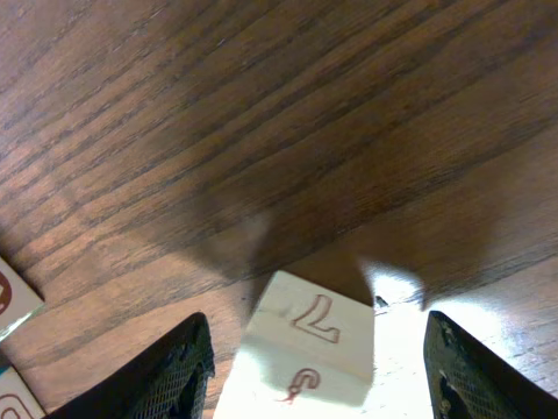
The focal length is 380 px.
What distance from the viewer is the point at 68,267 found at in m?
0.129

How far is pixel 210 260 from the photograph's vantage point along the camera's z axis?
115 millimetres

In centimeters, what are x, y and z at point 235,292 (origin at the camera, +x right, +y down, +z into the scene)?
(-1.3, 2.5, 11.6)

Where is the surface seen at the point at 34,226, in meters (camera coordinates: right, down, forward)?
(-0.078, 0.005, 0.127)

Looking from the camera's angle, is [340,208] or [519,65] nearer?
[519,65]

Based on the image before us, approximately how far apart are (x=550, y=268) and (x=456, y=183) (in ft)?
0.109

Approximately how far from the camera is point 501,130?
84mm

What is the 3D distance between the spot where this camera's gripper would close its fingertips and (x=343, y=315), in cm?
1.2

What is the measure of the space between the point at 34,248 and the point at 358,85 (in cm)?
11.5

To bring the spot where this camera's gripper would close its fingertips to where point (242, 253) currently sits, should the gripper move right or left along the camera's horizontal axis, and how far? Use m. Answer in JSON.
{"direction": "left", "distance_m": 0.018}

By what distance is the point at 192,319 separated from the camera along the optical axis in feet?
0.294

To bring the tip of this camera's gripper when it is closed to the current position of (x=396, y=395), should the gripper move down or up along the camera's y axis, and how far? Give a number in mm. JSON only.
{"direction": "down", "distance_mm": 23}

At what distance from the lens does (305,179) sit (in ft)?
0.327

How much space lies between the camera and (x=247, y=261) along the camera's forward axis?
0.366 feet

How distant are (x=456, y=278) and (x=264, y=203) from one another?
0.183ft

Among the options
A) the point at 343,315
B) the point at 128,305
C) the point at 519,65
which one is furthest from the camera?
the point at 128,305

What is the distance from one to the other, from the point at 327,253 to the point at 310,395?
3.7 cm

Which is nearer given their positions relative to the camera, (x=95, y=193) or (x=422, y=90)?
(x=422, y=90)

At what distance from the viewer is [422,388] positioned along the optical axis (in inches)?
4.32

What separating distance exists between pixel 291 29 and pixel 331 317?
2.83 inches

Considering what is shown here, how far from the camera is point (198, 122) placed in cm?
10.3

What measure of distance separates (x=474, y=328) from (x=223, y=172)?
0.268ft

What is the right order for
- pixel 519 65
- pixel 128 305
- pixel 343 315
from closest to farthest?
pixel 519 65 < pixel 343 315 < pixel 128 305

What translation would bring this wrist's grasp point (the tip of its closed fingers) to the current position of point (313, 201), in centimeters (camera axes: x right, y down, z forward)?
(0.1, -3.6, 0.6)

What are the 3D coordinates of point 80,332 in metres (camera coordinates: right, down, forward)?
(-0.068, 0.043, 0.137)

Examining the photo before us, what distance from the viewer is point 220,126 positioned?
101 millimetres
